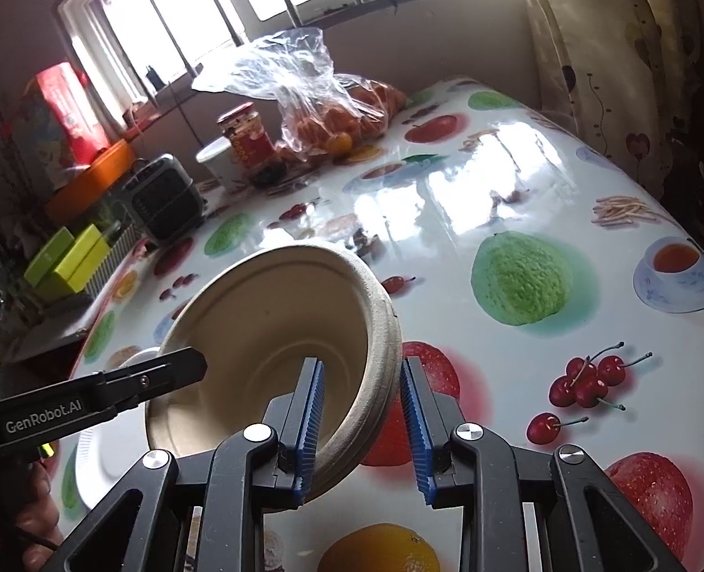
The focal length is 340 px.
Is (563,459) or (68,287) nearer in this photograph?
(563,459)

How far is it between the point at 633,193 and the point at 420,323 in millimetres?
223

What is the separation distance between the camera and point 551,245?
223mm

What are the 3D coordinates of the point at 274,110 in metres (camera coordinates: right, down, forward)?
(-0.180, -0.401, 0.696)

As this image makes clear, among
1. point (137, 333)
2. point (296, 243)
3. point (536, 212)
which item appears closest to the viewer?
point (296, 243)

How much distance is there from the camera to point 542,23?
0.45m

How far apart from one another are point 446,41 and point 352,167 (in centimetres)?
41.1

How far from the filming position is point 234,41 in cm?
58.5

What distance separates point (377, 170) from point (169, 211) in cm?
34.8

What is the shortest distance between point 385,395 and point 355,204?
29.6cm

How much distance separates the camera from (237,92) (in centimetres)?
49.7

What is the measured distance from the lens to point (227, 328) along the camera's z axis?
0.610 feet

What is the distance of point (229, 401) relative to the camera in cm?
17.4

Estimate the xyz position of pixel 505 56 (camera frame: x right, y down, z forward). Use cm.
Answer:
(33.0, -49.6, 56.0)

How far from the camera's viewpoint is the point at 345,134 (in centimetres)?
47.1

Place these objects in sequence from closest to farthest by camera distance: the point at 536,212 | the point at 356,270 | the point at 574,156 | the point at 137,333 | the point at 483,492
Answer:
the point at 483,492 → the point at 356,270 → the point at 536,212 → the point at 574,156 → the point at 137,333

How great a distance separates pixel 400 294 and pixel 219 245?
29.4 cm

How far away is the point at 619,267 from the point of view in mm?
181

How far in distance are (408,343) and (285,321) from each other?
3.35 inches

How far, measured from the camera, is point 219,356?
0.18 metres

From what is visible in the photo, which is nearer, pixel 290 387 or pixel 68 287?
pixel 290 387

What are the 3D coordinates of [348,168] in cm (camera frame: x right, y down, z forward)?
(-0.5, -16.2, 45.3)

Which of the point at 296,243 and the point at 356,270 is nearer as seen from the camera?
the point at 356,270
